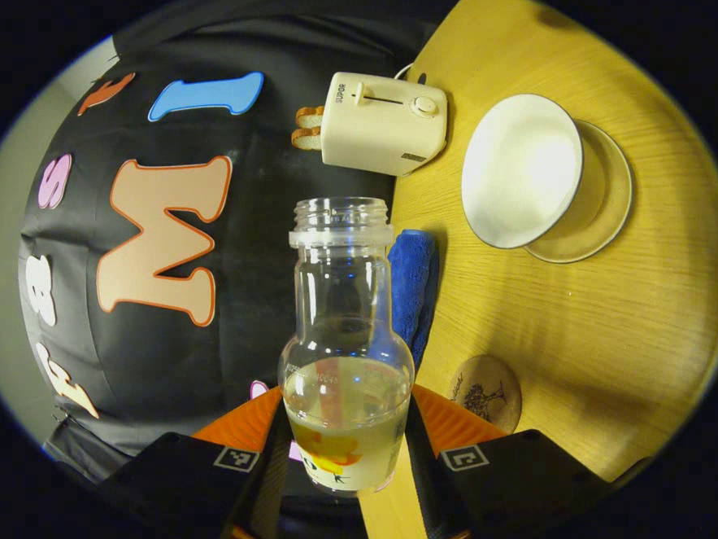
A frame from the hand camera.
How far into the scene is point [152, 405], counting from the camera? 45.7 centimetres
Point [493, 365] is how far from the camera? 18.1 centimetres
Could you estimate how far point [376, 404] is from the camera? 8.9 centimetres
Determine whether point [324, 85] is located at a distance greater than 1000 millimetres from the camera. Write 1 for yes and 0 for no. 0
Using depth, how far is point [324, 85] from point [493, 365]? 71.0 centimetres
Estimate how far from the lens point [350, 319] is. 9.6 centimetres
